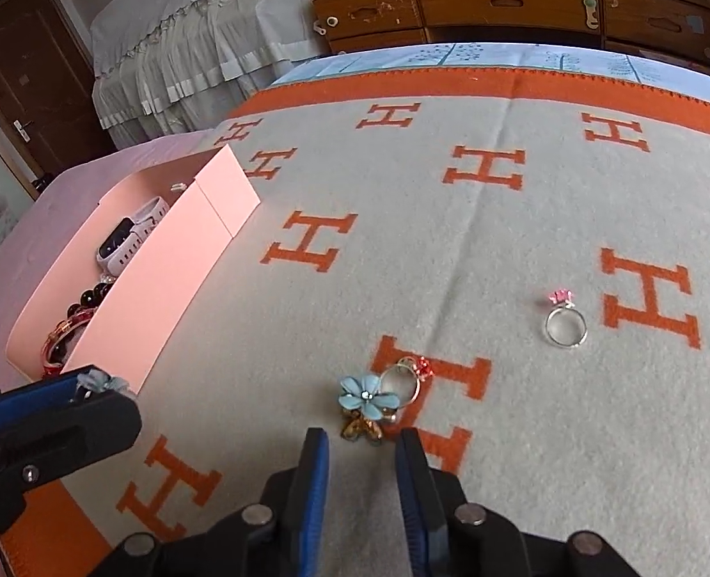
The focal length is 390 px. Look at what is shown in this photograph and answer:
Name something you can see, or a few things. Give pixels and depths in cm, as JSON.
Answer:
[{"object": "pink stone", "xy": [565, 322], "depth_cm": 13.5}, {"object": "red stone", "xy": [425, 367], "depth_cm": 14.1}]

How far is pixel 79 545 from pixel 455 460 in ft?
0.61

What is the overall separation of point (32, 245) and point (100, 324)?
120.3 centimetres

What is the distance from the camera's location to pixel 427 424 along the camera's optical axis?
4.97 inches

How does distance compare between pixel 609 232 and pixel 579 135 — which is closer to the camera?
pixel 609 232

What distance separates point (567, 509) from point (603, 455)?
0.070 feet

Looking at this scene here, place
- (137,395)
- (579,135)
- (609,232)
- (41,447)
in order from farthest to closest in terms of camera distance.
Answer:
(579,135) → (137,395) → (609,232) → (41,447)

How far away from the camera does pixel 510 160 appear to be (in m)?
0.21

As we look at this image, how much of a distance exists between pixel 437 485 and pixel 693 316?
12.9 centimetres

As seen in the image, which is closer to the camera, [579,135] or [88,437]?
[88,437]

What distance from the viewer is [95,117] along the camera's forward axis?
96.78 inches

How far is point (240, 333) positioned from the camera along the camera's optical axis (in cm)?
18.2

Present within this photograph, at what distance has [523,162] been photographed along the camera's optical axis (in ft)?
0.68

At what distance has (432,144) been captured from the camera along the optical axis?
0.24 m

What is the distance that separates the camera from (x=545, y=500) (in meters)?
0.10

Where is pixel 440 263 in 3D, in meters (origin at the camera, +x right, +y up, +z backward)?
(0.038, 0.012, -0.173)

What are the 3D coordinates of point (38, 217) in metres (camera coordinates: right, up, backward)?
(-1.227, 0.326, -1.141)

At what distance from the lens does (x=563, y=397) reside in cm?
11.7
